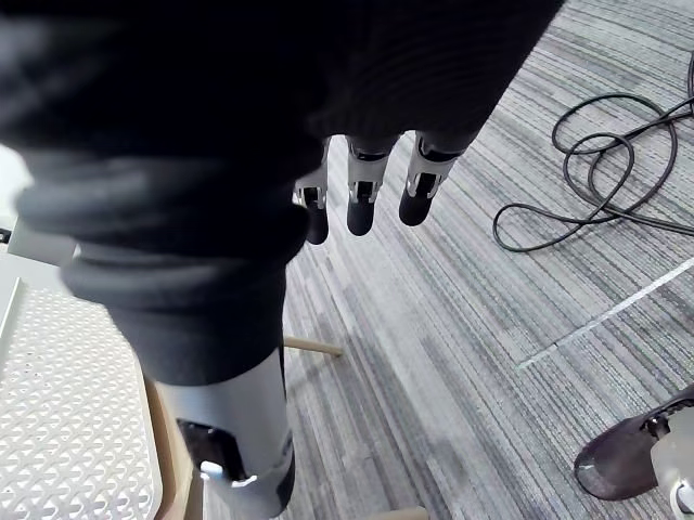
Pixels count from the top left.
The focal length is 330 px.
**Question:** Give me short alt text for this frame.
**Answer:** Robot hand reaching down over an office floor

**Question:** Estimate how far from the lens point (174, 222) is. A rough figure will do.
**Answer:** 45 millimeters

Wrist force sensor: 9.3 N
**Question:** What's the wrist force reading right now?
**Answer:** 9.3 N

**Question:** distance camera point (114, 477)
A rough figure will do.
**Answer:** 285 millimeters

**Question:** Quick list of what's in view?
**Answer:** robot fingers, black cable, striped carpet, white textured panel

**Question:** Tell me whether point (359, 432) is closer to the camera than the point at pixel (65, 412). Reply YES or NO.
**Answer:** NO

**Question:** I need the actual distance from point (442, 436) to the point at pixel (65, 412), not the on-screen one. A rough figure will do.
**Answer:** 521 millimeters

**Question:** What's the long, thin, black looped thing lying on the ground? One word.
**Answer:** cable

